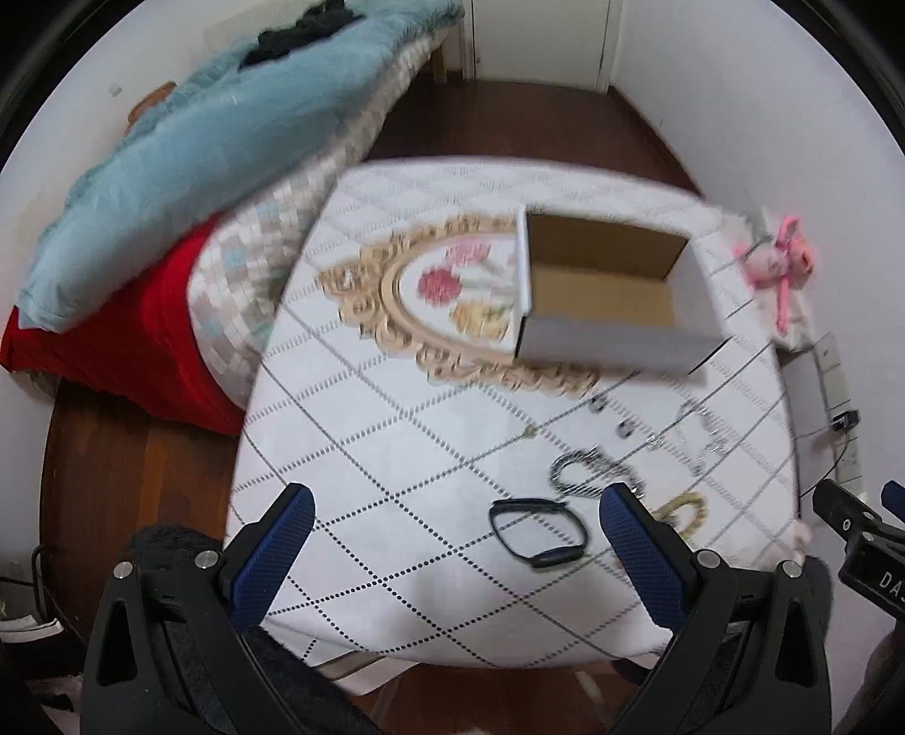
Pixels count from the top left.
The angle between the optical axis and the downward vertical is 26°.
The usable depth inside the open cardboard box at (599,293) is 6.7 centimetres.
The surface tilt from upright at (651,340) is 0°.
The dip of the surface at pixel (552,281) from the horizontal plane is 1°.
